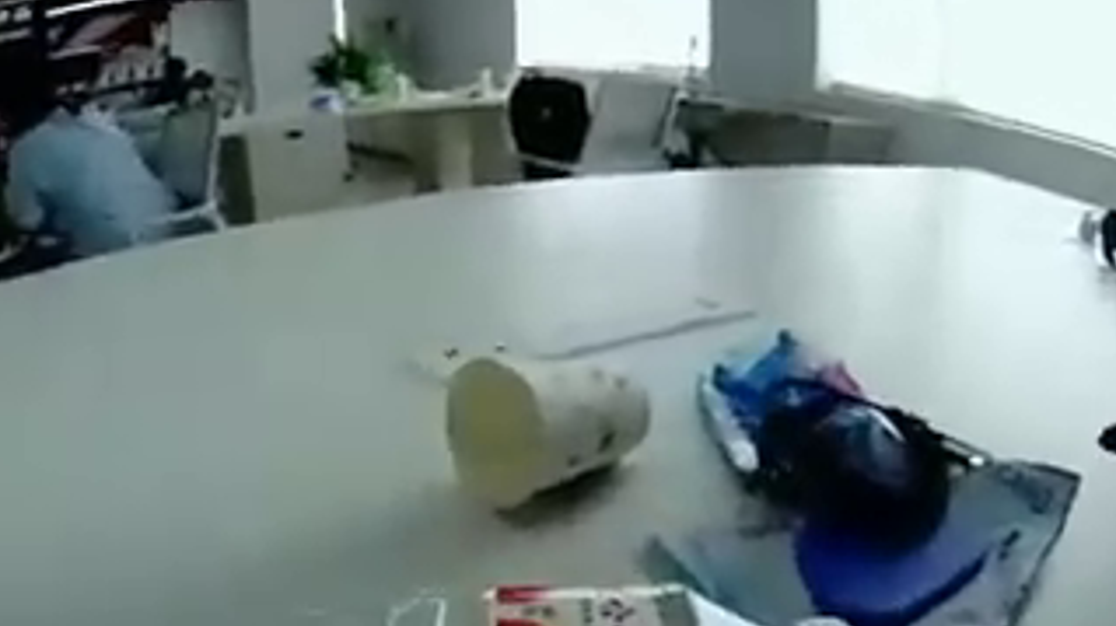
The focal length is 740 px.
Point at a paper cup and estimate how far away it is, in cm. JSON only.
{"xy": [540, 428], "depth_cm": 30.9}
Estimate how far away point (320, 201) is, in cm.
318.3
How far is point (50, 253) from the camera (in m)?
1.916
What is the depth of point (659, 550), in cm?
27.5
